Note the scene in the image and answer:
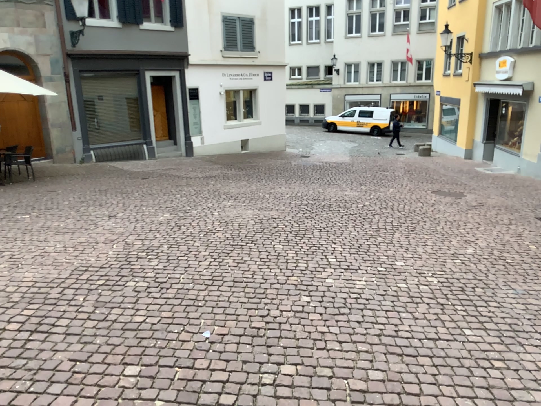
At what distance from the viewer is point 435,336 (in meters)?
3.26

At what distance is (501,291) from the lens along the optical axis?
4301 millimetres

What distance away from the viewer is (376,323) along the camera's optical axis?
3441mm

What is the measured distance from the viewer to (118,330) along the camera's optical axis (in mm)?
3143

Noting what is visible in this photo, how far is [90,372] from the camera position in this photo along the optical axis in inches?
103

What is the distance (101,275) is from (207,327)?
1.49 m

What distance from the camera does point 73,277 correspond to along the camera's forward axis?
162 inches

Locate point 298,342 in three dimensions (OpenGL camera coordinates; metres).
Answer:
(0.22, -0.96, -3.09)

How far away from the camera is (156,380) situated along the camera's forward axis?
8.40 ft

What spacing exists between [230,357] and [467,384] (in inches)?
56.7

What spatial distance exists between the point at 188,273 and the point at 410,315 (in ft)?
6.83

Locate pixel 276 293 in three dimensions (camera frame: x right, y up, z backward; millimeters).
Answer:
(96, -800, -3945)

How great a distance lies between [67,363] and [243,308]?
53.5 inches

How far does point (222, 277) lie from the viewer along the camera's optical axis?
14.1 feet

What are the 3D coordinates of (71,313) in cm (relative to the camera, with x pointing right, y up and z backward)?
(-146, -83, -337)

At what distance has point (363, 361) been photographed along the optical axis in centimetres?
288
